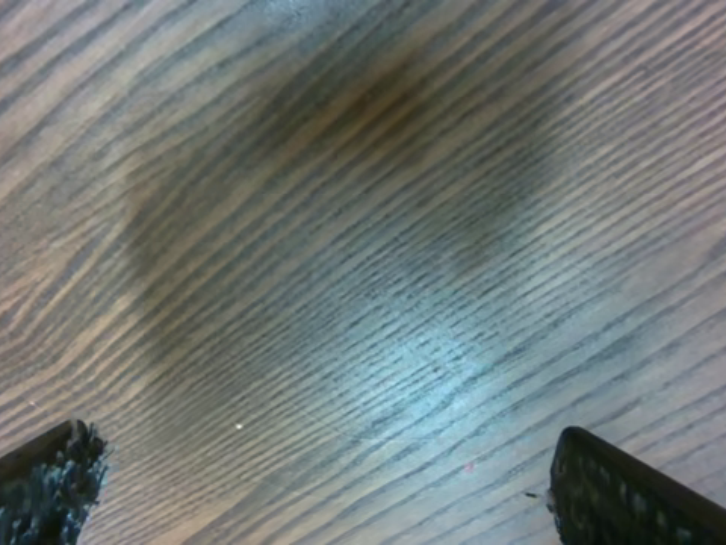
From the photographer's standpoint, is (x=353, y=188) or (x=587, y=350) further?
(x=587, y=350)

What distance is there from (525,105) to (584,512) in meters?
0.084

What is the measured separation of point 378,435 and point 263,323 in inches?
2.03

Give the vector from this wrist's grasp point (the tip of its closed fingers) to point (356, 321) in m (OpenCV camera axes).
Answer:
(0.004, -0.021, 0.041)

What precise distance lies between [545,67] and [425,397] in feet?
0.304

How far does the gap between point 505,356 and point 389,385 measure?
0.034 metres

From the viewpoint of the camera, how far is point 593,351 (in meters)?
0.142

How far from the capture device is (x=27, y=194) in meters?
0.118

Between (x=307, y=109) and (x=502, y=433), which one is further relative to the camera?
(x=502, y=433)

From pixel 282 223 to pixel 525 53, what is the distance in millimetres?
68

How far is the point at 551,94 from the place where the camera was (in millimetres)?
113

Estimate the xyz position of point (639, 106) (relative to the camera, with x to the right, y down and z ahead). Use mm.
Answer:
(62, -38, 114)

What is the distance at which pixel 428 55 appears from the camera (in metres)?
0.108

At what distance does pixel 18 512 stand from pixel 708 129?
153mm

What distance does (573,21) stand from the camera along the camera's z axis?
10.7cm

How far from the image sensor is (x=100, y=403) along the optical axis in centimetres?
14.4

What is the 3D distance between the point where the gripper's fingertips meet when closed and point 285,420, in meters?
0.058

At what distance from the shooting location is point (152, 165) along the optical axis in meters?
0.116

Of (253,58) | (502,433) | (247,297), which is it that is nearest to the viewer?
(253,58)

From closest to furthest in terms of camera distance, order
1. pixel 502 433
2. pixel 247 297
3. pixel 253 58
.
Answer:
1. pixel 253 58
2. pixel 247 297
3. pixel 502 433

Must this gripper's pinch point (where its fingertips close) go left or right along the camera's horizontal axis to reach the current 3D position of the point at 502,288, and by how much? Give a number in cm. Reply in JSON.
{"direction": "right", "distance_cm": 4.3}

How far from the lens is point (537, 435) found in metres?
0.154

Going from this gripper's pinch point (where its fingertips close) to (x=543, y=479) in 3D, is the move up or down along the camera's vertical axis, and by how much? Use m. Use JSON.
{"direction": "down", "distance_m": 0.032}

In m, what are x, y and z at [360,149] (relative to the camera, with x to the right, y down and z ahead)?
(-0.001, -0.029, 0.116)

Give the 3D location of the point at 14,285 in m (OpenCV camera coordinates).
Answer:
(-0.095, 0.004, 0.128)

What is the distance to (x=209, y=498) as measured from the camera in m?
0.162

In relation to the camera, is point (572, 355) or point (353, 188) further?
point (572, 355)
